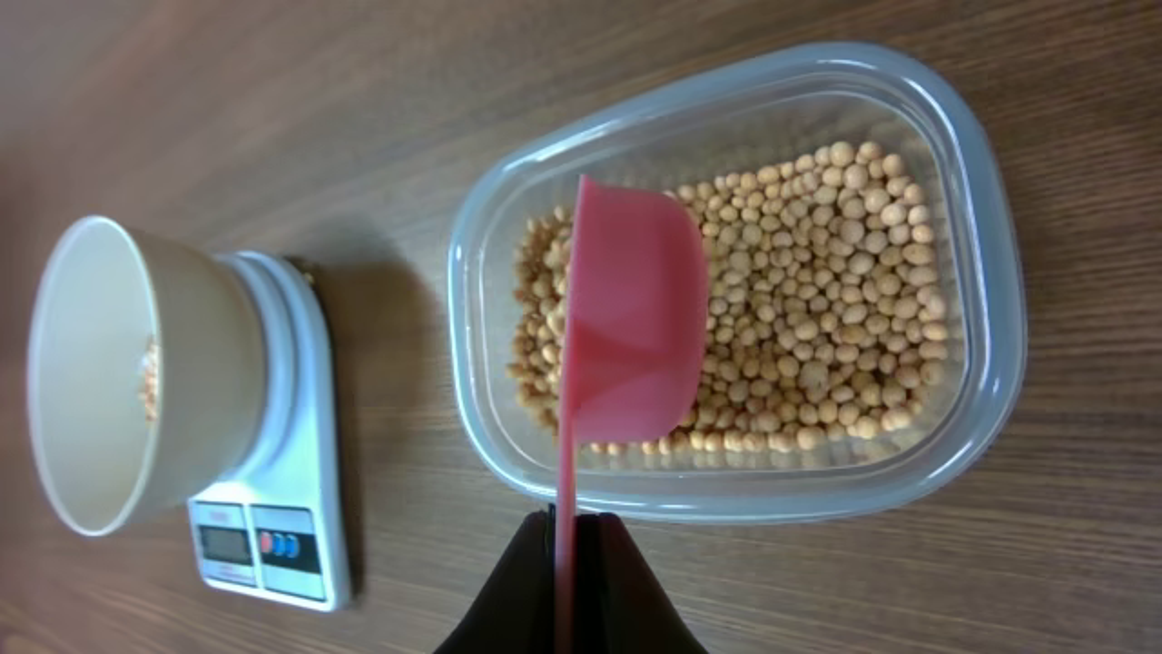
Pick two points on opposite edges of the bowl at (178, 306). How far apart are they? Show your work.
Real size ≈ 13.8 cm
Edge pixels: (147, 235), (147, 516)
Size in the image = 516 - 235 = 281 px
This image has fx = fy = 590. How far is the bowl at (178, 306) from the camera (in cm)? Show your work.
Distance = focal length × real size / size in the image = 590 × 13.8 / 281 = 29.0 cm
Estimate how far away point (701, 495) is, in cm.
16.0
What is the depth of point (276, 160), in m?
0.401
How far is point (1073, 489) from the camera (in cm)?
17.0
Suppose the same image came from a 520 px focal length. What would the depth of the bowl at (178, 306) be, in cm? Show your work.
Distance = focal length × real size / size in the image = 520 × 13.8 / 281 = 25.5 cm
